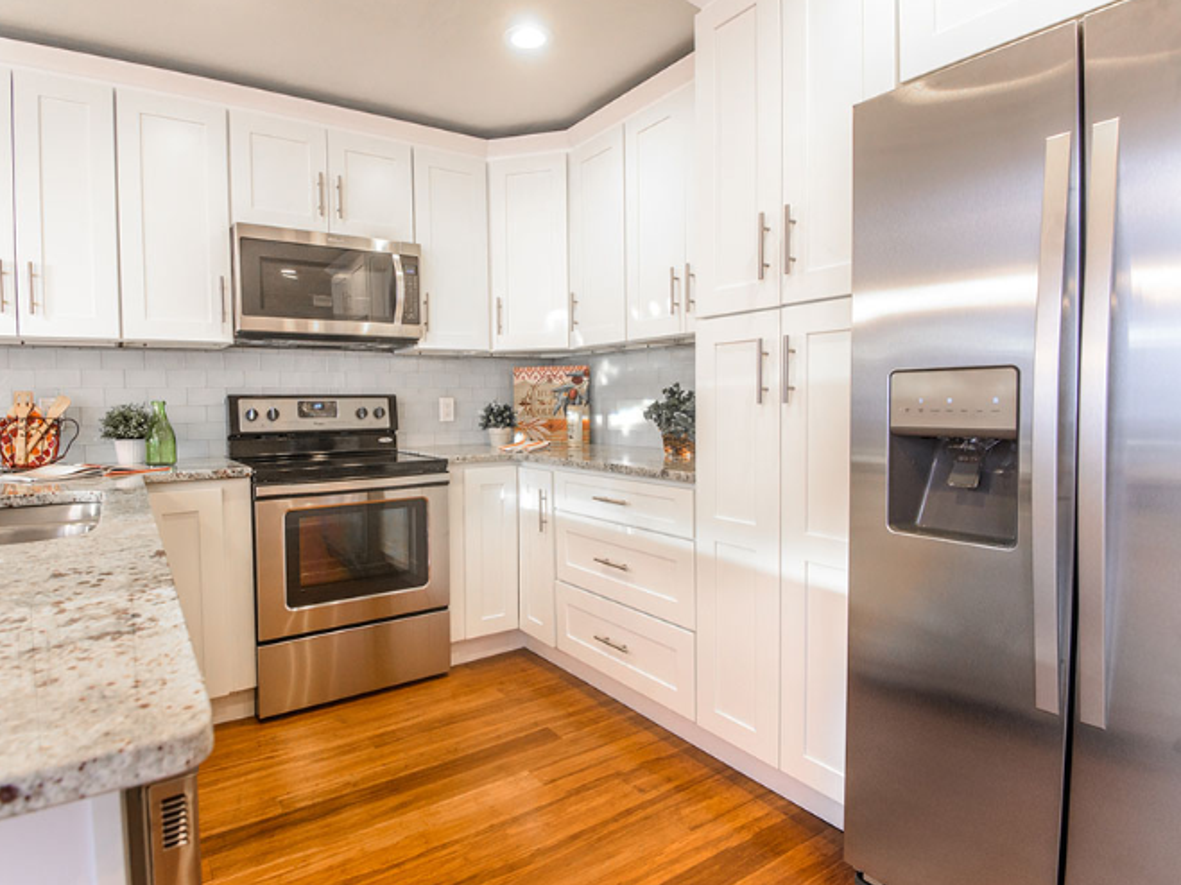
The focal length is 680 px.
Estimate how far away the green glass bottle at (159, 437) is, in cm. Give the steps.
Edge pixels: (158, 400), (162, 466)
Actual size ≈ 25.4 cm
Size in the image = sqrt((162 - 158)^2 + (466 - 400)^2) = 66 px
Distance = focal length * actual size / size in the image = 680 * 25.4 / 66 = 261.7 cm
